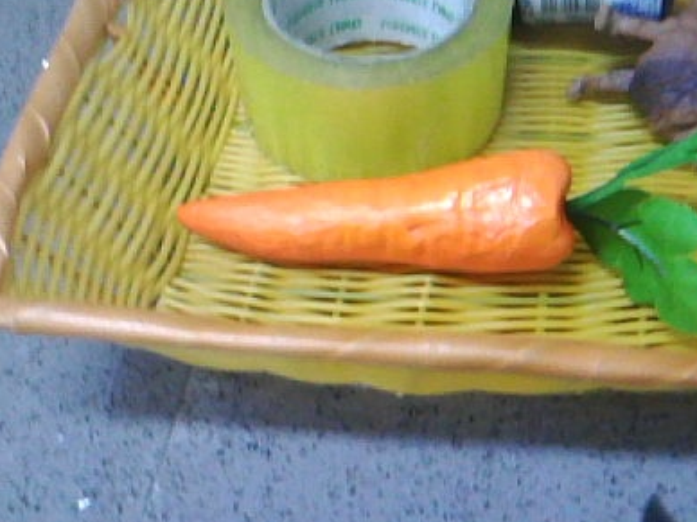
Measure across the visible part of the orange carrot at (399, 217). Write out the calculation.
True span ≈ 13.2 cm
Opposite edges: (193, 230), (565, 208)
Apparent span = √((565 - 193)² + (230 - 208)²) = 373 px
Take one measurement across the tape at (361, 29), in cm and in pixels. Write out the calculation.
True span ≈ 10.3 cm
Opposite edges: (234, 63), (505, 63)
Apparent span = 505 - 234 = 271 px
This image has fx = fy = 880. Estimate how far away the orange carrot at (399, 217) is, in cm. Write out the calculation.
Depth = focal length × true span / apparent span = 880 × 13.2 / 373 = 31.1 cm
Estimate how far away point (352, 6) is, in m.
0.388
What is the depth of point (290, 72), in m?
0.317
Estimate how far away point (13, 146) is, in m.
0.280
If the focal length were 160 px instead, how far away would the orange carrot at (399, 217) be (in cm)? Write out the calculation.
Depth = focal length × true span / apparent span = 160 × 13.2 / 373 = 5.7 cm
